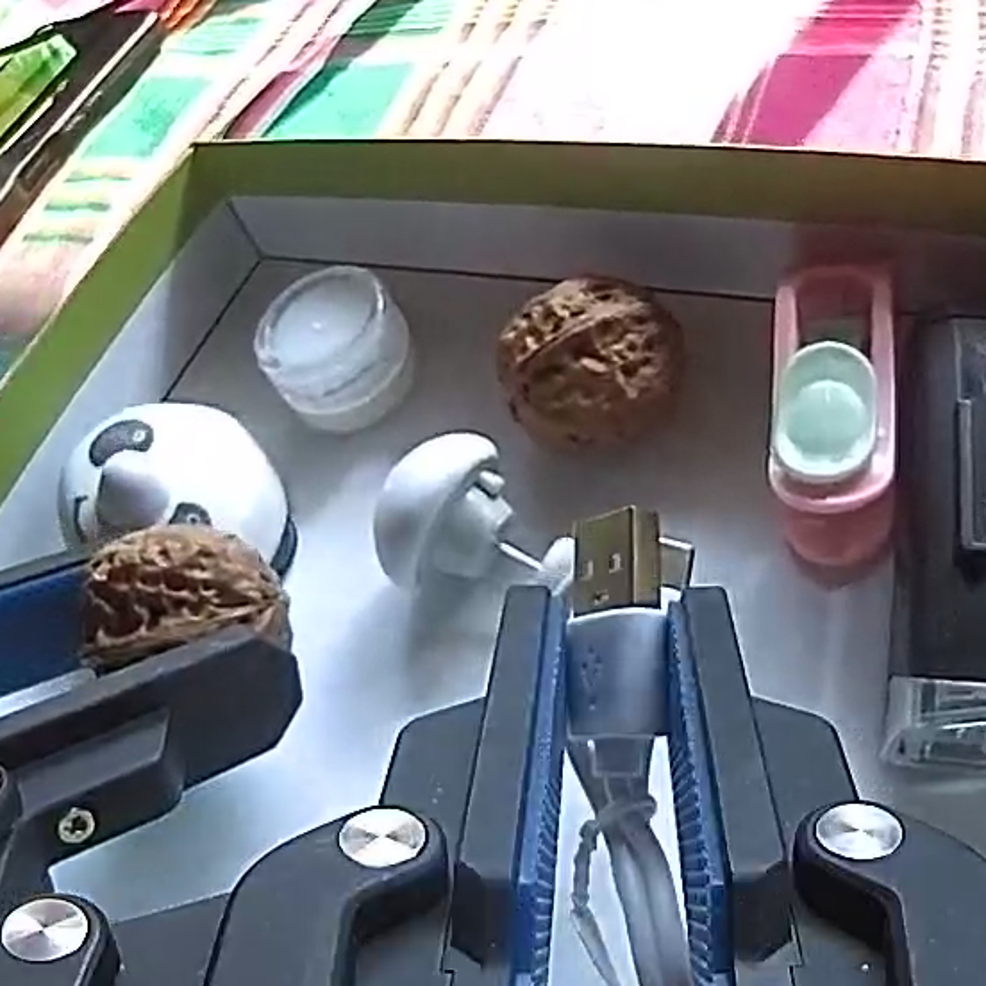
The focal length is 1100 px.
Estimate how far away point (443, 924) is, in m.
0.07
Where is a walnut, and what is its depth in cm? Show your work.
Position in the image: (593, 359)
Endpoints: (499, 362), (685, 362)
Size in the image = 685 − 499 = 186 px
True size ≈ 2.9 cm
Depth = focal length × true size ÷ size in the image = 1100 × 2.9 ÷ 186 = 17.2 cm
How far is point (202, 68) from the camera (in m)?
0.32
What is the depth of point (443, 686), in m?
0.16
